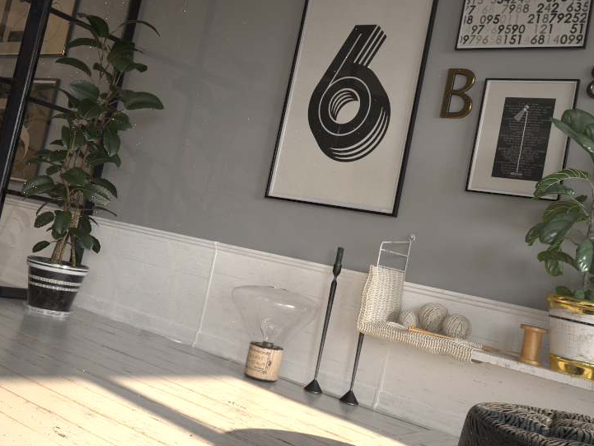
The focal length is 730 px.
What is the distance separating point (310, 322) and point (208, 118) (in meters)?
1.44

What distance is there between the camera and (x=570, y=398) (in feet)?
9.66

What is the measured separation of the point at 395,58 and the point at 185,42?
1.58 m

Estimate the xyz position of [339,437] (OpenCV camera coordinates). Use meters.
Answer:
(0.15, 0.77, 2.69)

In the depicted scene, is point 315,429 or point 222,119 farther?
point 222,119

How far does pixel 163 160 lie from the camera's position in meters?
4.54

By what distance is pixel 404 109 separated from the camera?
11.7 feet

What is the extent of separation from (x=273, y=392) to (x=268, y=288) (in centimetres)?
47

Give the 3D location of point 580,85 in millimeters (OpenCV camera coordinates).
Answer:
(1200, -584, 3102)

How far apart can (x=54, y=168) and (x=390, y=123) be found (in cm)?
208

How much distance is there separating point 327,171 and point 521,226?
3.42ft

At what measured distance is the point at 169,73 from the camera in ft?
15.2

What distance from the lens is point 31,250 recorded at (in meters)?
4.54

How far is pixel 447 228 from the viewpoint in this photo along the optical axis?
3356 mm

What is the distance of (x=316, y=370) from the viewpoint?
137 inches

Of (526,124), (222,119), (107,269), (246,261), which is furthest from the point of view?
(107,269)

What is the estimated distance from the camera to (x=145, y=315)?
440 cm

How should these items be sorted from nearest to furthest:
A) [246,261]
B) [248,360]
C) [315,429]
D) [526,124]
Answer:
[315,429], [526,124], [248,360], [246,261]

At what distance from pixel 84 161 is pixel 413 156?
1.98 metres

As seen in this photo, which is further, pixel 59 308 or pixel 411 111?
pixel 59 308

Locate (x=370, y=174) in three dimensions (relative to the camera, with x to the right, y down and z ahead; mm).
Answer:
(362, -241, 3613)

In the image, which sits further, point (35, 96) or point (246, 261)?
point (35, 96)

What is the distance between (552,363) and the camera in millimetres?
2751
